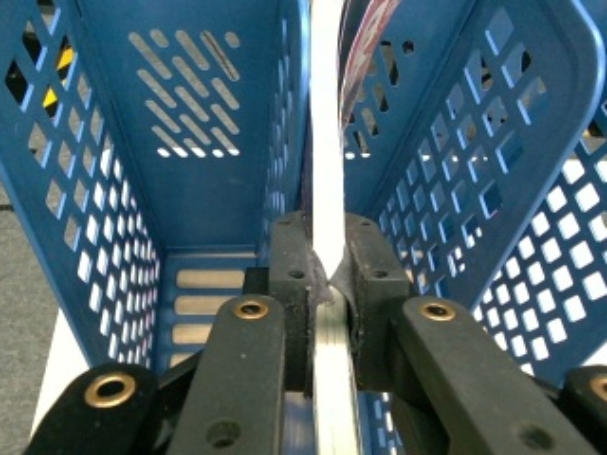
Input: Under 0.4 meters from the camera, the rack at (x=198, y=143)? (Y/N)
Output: Y
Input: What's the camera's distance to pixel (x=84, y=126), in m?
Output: That's 0.169 meters.
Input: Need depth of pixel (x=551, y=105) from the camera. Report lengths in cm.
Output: It's 13.5 centimeters away.
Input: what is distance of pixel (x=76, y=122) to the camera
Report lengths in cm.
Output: Looks like 17.5 centimeters.
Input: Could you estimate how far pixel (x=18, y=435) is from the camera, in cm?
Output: The depth is 79.2 centimeters.
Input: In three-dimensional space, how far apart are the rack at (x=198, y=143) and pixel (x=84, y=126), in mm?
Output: I get 79 millimeters.
